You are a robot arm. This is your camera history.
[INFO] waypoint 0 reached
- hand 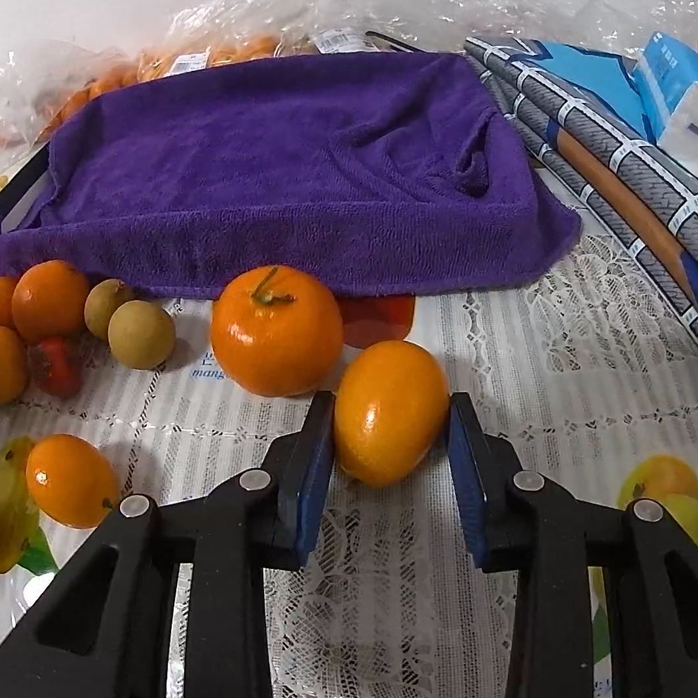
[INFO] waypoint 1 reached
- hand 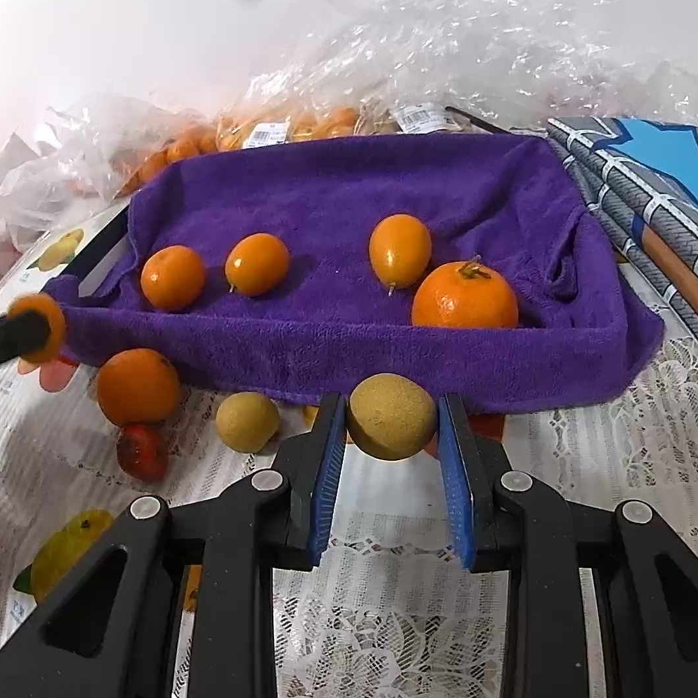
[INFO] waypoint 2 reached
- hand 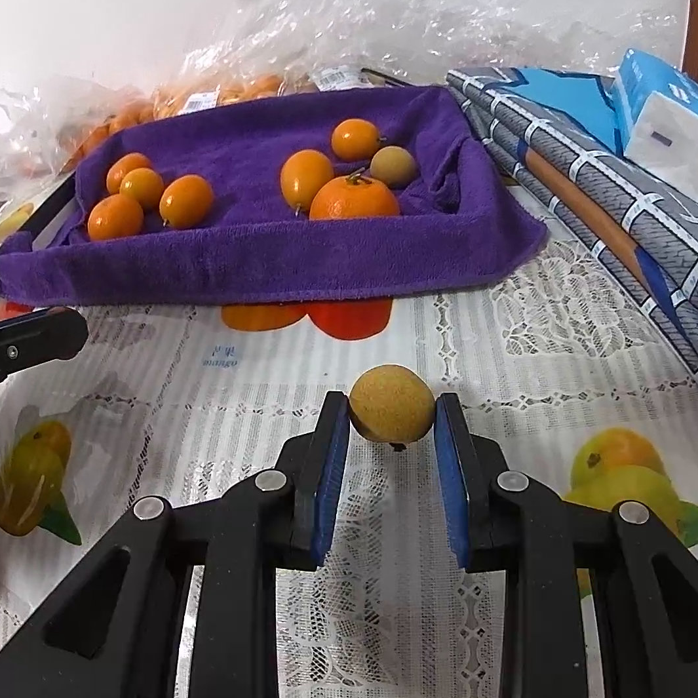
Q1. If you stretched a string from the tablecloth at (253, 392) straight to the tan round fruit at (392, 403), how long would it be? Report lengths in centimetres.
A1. 7.0 centimetres

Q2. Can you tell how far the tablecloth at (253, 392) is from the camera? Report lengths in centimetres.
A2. 15.3 centimetres

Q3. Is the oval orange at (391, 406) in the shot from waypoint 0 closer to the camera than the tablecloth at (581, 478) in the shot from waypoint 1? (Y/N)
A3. Y

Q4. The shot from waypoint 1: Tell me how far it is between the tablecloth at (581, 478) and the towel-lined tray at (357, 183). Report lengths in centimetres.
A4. 25.6 centimetres

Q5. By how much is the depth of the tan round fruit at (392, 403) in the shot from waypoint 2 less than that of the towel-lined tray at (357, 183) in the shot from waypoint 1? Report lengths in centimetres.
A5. 19.5 centimetres

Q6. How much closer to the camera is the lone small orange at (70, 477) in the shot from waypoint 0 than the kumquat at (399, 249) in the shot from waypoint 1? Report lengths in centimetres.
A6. 11.4 centimetres

